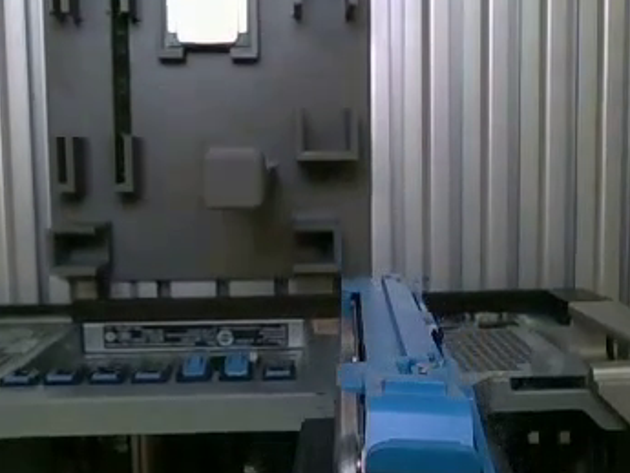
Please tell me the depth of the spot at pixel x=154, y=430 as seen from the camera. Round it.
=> about 32 cm
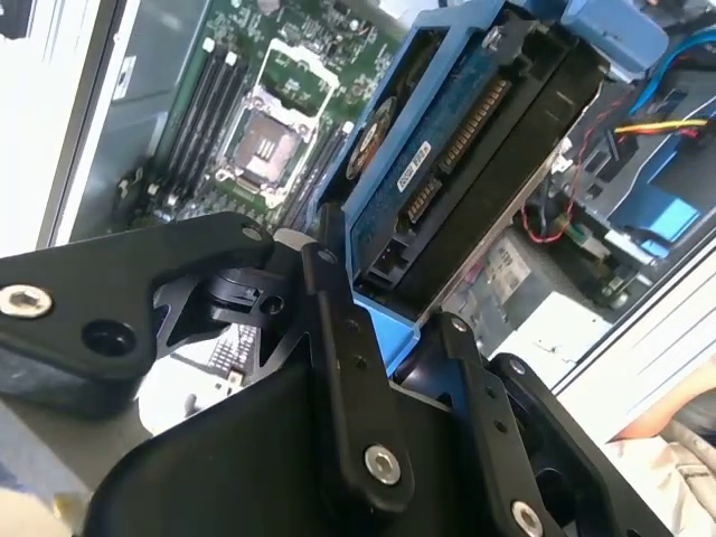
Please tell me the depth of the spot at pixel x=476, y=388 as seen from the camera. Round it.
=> about 9 cm
